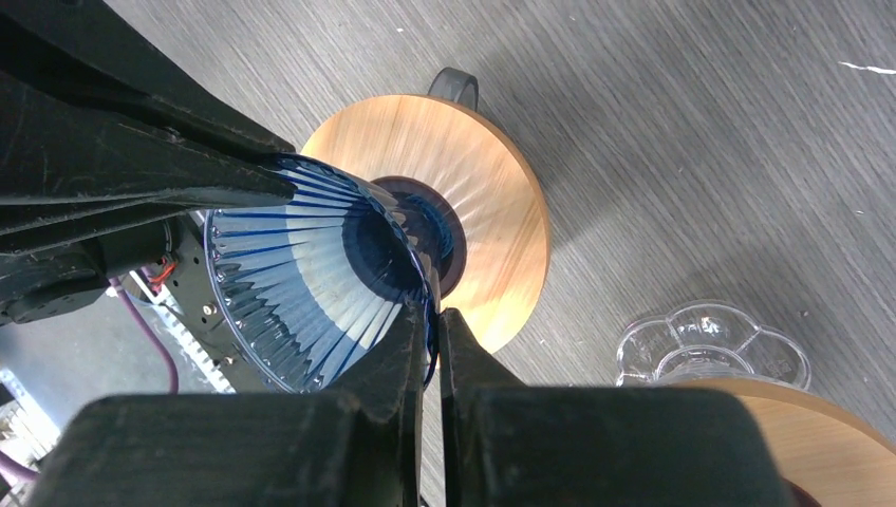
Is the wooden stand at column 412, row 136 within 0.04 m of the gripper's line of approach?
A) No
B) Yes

B

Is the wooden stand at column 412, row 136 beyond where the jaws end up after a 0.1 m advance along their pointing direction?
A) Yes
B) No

B

